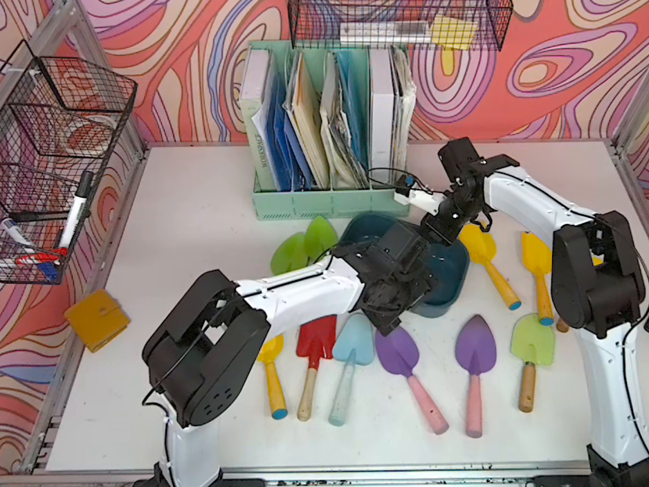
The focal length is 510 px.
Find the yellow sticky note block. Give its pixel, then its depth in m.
(99, 318), 0.940 m
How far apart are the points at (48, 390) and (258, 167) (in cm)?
55.7
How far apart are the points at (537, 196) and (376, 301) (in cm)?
26.1
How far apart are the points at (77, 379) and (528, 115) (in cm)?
108.2
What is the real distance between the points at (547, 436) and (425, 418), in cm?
19.8
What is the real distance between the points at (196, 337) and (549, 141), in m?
1.032
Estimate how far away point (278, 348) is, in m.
0.905
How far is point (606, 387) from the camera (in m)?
0.629
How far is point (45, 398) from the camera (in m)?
0.904
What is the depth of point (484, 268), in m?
1.007
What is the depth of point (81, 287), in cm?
102.6
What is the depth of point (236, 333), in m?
0.484
